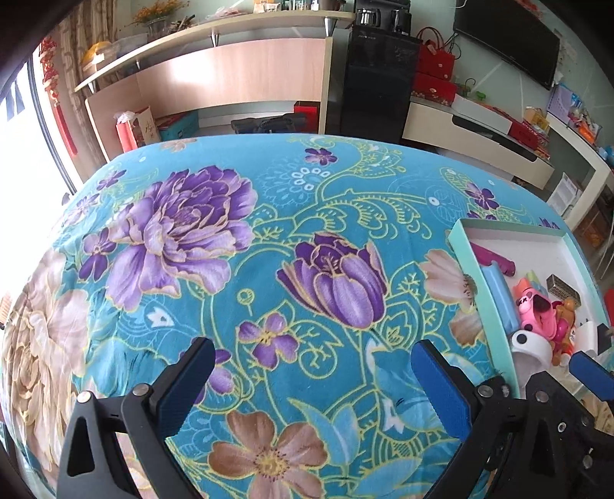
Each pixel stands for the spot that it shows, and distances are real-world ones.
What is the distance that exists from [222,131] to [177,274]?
1.497 metres

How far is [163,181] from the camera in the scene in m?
0.266

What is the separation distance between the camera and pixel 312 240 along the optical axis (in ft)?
0.708

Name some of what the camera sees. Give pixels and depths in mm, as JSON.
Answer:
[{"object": "floral teal cloth", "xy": [300, 238], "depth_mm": 217}]

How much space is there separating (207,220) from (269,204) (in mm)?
68

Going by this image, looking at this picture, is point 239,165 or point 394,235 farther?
point 239,165

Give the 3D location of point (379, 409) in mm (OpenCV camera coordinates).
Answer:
(46, 94, 135)

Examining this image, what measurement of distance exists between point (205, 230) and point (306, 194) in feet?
0.373

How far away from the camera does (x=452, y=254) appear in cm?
21.5

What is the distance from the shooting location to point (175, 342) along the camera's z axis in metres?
0.152

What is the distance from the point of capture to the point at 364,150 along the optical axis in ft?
0.999

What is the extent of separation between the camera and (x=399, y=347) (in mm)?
162

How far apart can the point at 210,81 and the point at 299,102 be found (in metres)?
0.563

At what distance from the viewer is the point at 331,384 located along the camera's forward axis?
146mm

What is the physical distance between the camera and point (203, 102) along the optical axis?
104.5cm

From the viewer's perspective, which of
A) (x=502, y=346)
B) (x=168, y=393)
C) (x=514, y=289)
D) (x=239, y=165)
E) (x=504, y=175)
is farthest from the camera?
(x=504, y=175)

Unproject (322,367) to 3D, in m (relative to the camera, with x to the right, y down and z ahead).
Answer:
(0.008, 0.067, 0.152)

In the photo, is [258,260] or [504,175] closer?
[258,260]
